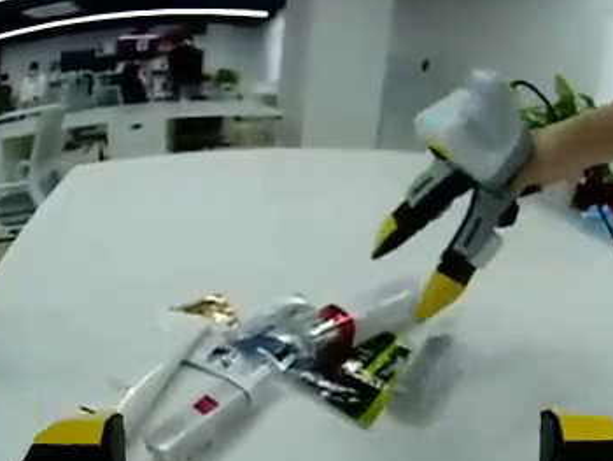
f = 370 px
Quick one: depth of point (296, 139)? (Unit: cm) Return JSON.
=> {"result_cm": 288.3}
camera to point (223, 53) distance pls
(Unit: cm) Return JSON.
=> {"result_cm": 570.6}
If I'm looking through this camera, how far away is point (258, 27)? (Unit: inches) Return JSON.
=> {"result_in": 223.1}
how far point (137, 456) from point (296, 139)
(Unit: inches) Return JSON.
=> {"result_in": 110.9}
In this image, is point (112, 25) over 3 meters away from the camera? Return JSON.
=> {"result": true}
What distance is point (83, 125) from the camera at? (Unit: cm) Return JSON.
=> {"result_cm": 200.7}
